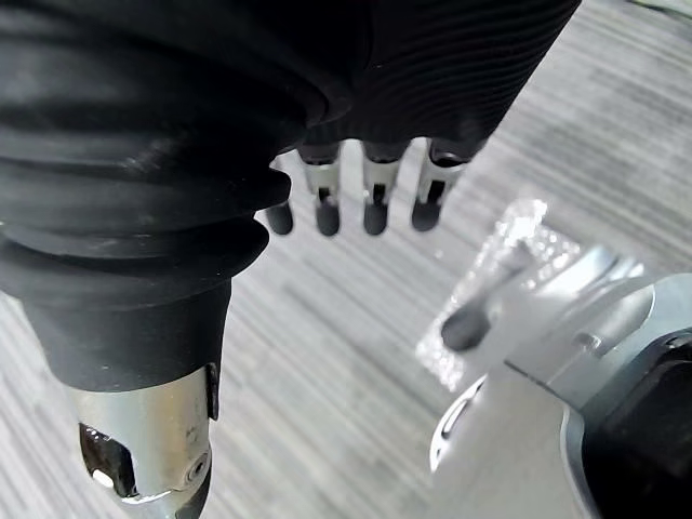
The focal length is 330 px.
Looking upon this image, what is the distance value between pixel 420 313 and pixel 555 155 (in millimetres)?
317

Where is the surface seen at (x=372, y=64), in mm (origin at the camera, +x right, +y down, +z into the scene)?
(6, -37, 58)

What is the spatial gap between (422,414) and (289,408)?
245 millimetres

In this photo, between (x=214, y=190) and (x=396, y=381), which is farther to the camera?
(x=396, y=381)

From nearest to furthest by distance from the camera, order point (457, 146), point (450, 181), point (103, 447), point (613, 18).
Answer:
point (103, 447), point (457, 146), point (450, 181), point (613, 18)

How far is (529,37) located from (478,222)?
507 mm

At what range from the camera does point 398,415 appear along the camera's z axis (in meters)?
0.552

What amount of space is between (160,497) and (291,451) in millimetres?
611

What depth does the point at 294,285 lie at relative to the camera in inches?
24.46

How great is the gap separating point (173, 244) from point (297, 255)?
0.572 meters

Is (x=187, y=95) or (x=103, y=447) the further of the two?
(x=103, y=447)

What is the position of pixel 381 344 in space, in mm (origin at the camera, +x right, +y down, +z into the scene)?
(76, 124, 565)

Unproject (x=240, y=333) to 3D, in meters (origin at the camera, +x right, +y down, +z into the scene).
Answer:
(-0.193, 0.122, 0.658)

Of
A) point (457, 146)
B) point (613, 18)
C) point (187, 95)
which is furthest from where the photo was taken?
point (613, 18)

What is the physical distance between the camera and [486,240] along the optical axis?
0.520 m

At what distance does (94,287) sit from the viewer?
0.158 feet

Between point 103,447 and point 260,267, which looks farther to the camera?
point 260,267

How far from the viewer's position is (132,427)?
0.067 m

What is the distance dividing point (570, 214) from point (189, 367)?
0.575 m

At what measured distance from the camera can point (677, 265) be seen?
0.441 meters

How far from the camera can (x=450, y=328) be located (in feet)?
1.737

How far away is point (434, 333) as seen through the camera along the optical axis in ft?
1.765

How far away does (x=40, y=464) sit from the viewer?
88.3 cm
